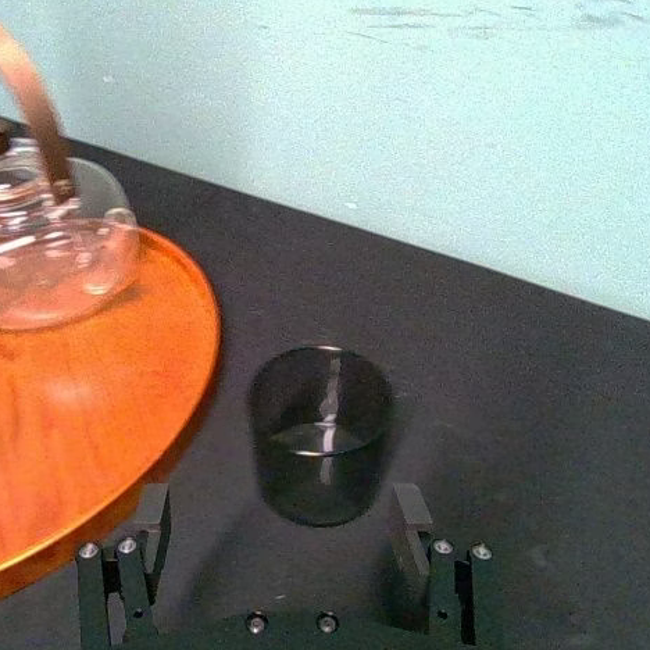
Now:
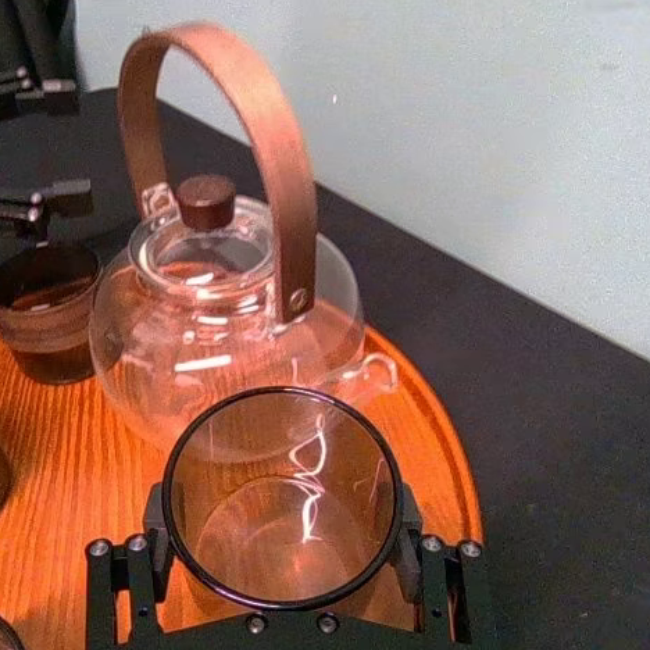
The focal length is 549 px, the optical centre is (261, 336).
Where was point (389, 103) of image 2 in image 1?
[143, 74]
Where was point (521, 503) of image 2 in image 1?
[254, 311]
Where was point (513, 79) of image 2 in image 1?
[214, 43]
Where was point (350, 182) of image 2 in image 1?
[133, 144]
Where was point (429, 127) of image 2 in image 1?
[174, 87]
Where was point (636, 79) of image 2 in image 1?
[278, 32]
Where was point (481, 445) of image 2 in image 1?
[229, 286]
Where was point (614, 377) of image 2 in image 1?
[319, 235]
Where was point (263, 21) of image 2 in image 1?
[36, 22]
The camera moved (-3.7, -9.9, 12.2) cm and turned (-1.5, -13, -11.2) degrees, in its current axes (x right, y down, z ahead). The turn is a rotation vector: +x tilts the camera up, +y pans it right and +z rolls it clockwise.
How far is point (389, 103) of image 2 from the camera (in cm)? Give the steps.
Match in image 1: (143, 74)
Lens distortion: small
With the camera's turn undone = (143, 74) rotated by (1.5, 13, 11.2) degrees = (322, 54)
Parallax in x = 322 - 389 = -67 px
Pixels from centre = 322 - 261 = 61 px
Depth = (focal length * move right - pixels from centre * move ahead) / parallax = (549 * (-3.7) - 61 * 12.2) / (-67) = (-2031.3 - 744.2) / (-67) = -2775.5 / (-67) = 41.4 cm
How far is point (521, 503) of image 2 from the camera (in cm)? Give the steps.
Match in image 1: (254, 311)
Lens distortion: small
With the camera's turn undone = (254, 311) rotated by (1.5, 13, 11.2) degrees = (386, 307)
Parallax in y = 307 - 503 = -196 px
Pixels from centre = 307 - 336 = -29 px
Depth = (focal length * move down - pixels from centre * move ahead) / parallax = (549 * (-9.9) - (-29) * 12.2) / (-196) = (-5435.1 - (-353.8)) / (-196) = -5081.3 / (-196) = 25.9 cm
